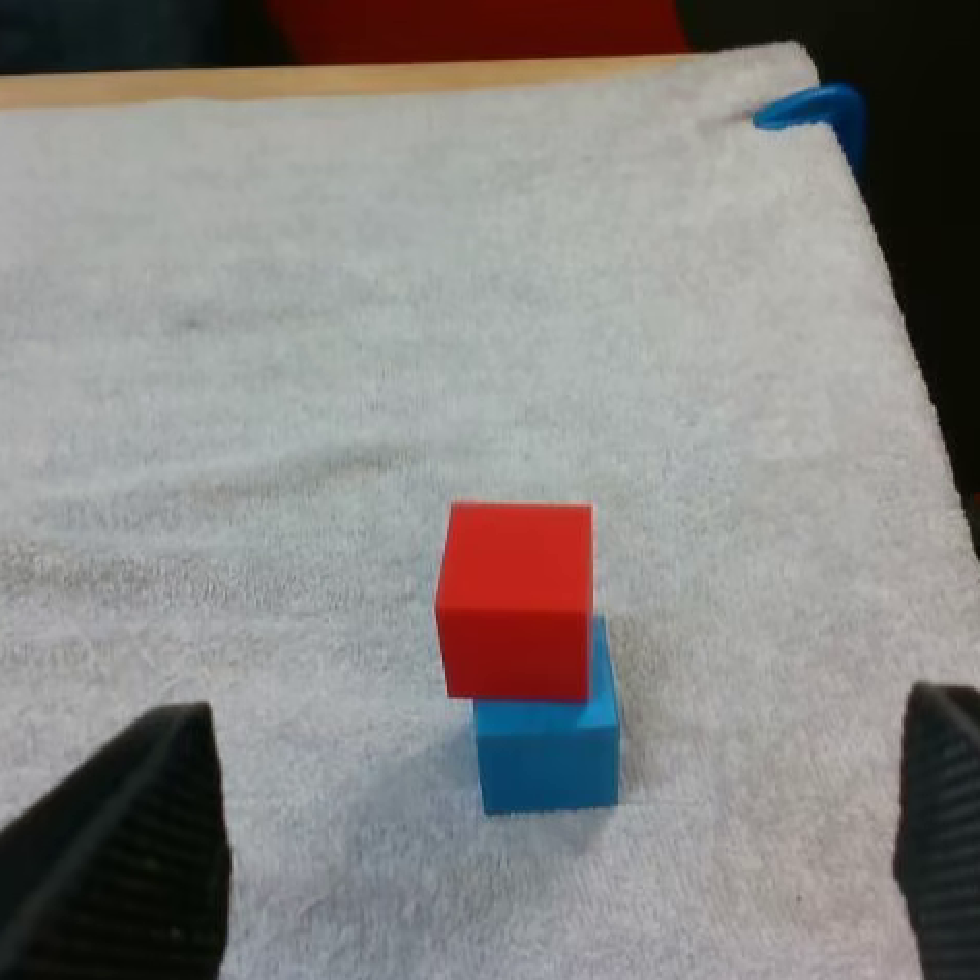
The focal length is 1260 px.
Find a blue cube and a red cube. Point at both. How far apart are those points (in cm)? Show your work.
Blue cube: pixel (550, 751), depth ~ 32.8 cm
Red cube: pixel (517, 600), depth ~ 30.6 cm
Offset in the image plane ~ 4.2 cm
Depth offset = 32.8 - 30.6 = 2.2 cm
Distance = sqrt(offset in the image plane**2 + depth offset**2) = sqrt(4.2**2 + 2.2**2) = 4.7 cm
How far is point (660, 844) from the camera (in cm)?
33.9
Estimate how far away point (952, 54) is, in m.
0.952
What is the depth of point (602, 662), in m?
0.338
